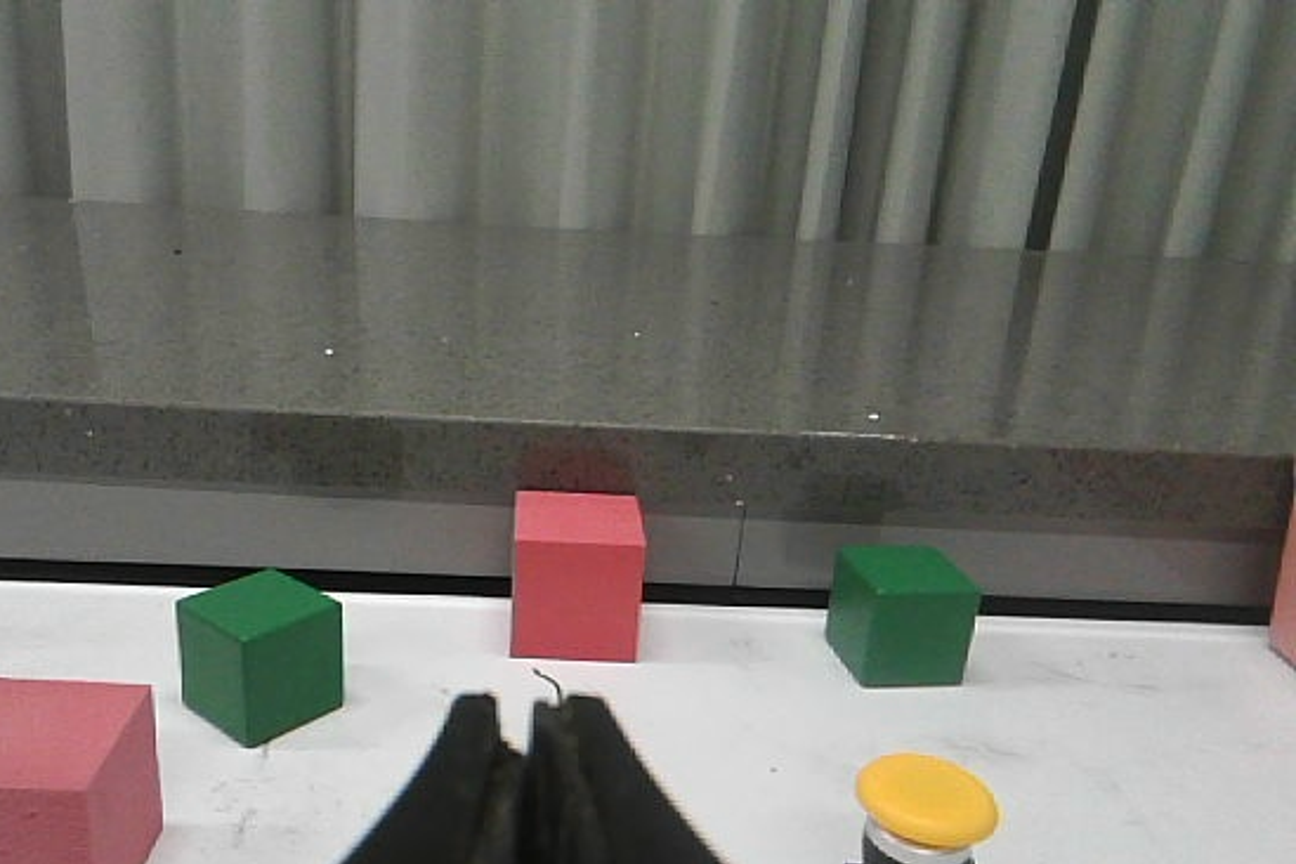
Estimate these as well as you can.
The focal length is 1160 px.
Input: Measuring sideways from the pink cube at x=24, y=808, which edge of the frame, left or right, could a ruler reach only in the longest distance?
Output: Right.
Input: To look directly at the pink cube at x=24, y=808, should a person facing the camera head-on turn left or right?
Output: Right.
